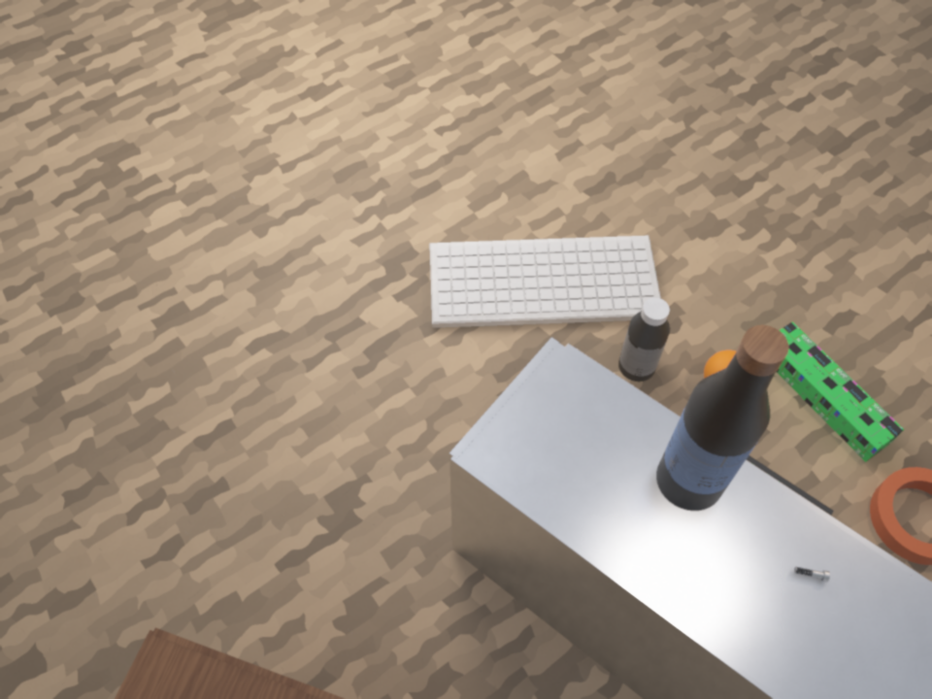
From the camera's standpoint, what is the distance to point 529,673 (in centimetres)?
95.7

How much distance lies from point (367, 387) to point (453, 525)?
251 millimetres

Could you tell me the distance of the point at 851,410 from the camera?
1076 mm

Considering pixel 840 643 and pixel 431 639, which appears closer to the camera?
pixel 840 643

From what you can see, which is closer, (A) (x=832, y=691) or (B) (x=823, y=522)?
(A) (x=832, y=691)

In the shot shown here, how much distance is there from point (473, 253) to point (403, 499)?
354 mm

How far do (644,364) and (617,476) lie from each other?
1.068ft

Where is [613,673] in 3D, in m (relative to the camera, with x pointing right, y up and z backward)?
(0.155, -0.341, -0.951)

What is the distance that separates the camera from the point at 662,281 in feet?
3.990

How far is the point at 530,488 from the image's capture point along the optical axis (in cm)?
79.2

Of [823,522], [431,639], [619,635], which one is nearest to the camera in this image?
[823,522]

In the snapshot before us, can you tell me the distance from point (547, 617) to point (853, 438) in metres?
0.431

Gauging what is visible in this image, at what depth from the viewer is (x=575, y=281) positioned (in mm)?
1195

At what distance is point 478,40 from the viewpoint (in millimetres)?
1456

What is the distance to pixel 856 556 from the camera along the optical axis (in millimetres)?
762

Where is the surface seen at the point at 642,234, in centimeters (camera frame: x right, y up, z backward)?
(24.5, 16.0, -125.6)

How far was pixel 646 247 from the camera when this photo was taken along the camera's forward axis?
1.228 m
